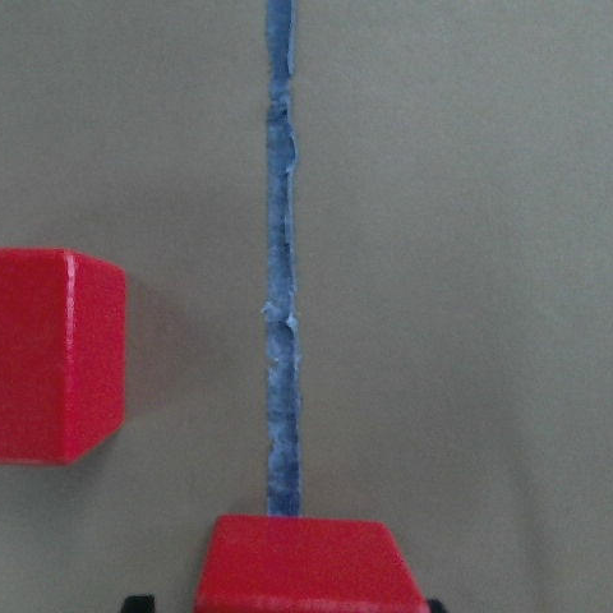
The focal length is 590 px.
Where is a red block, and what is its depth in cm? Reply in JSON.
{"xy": [304, 565], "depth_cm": 14.0}
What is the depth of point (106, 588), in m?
0.180
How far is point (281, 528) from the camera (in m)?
0.164
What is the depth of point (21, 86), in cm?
18.4
